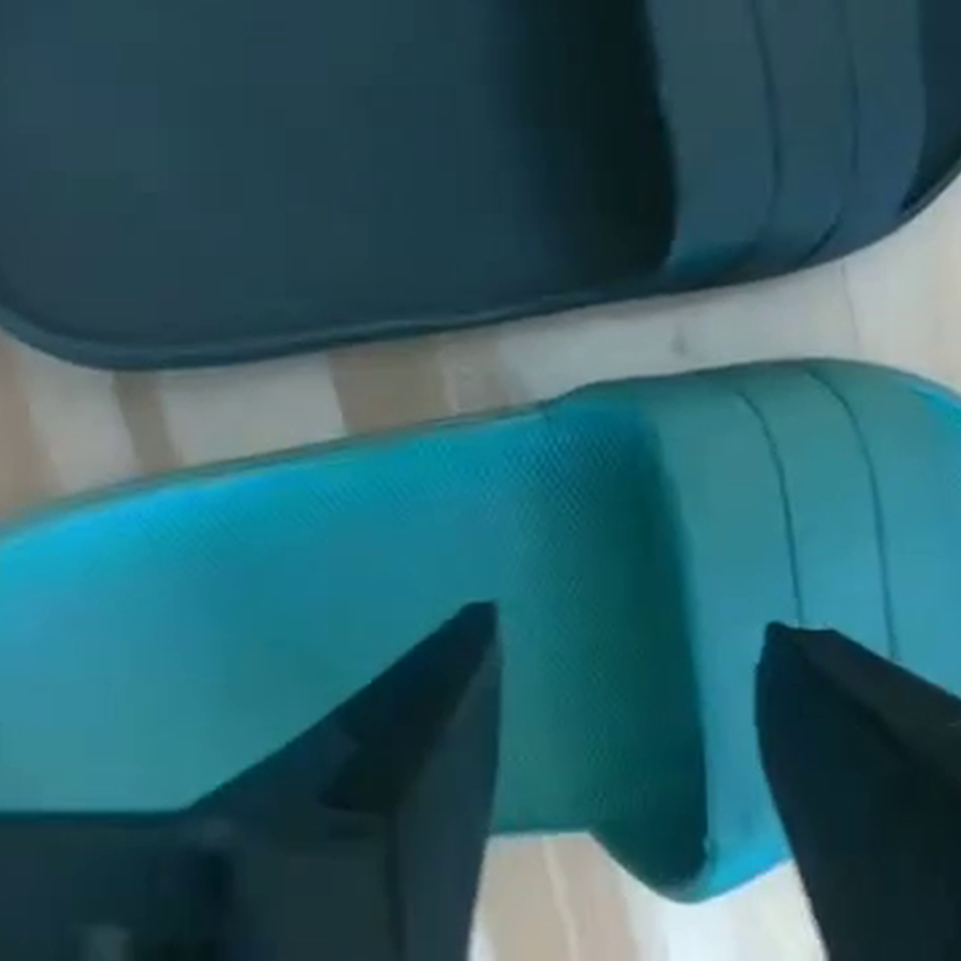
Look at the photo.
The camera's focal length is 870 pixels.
Question: Which side of the gripper, right or left, faces away from the black slide at (385, 161) in the camera image?
Answer: right

Question: Relative to the black slide at (385, 161), is a rightward gripper move in the camera view a move away from or toward it?
Answer: away from

